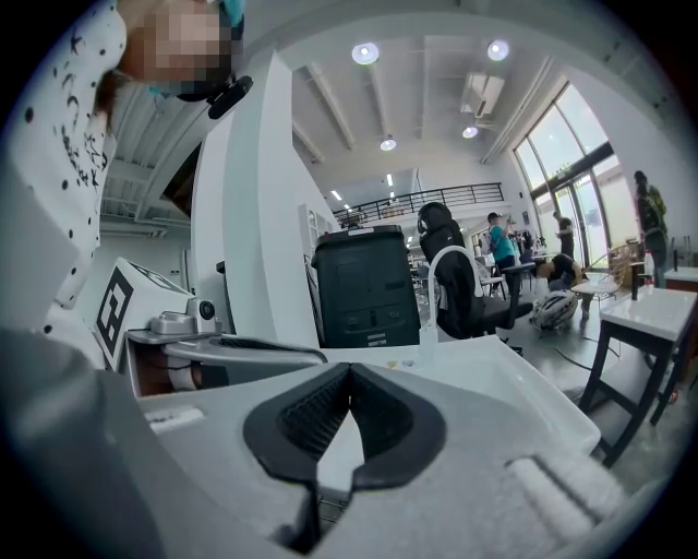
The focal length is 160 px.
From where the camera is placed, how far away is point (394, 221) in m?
5.603

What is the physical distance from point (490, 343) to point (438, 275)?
1.944 feet

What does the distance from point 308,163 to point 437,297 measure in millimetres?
6583

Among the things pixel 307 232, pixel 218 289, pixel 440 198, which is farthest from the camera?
pixel 440 198

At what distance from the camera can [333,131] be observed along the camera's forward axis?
14.741 ft

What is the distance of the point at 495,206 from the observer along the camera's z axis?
4.574 m

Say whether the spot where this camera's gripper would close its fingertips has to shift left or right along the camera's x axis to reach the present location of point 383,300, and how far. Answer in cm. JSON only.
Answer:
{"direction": "right", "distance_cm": 17.6}

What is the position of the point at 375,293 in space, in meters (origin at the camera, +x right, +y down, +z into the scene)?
(0.128, 0.074, 0.847)

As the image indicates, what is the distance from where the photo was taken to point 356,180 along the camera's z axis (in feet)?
18.901

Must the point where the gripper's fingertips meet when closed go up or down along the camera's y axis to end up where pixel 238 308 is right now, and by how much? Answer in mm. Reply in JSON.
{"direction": "down", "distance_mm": 50}

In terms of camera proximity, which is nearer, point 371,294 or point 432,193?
point 371,294

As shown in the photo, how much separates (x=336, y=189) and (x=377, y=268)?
6334mm

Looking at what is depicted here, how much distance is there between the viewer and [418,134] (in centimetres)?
452.2

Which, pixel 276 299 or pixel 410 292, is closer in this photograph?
pixel 276 299

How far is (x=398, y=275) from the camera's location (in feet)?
2.807

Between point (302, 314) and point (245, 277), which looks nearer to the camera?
point (245, 277)

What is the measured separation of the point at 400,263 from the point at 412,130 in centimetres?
647.9

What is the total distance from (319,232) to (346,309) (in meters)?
1.883

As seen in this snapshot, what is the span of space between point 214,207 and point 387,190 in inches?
245.49

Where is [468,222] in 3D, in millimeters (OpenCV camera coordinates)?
(4333, -2097, 5151)

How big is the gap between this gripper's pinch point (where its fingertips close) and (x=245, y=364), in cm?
6.3

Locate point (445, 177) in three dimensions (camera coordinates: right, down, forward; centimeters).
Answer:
(348.3, -374.8, 501.7)

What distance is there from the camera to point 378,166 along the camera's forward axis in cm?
538.3

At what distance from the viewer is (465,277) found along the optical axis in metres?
0.779

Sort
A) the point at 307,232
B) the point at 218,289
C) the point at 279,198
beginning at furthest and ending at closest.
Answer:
the point at 307,232, the point at 218,289, the point at 279,198

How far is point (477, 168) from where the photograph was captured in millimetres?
4564

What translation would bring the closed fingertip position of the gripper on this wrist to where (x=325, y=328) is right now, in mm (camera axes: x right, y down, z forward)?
(-138, 226, 797)
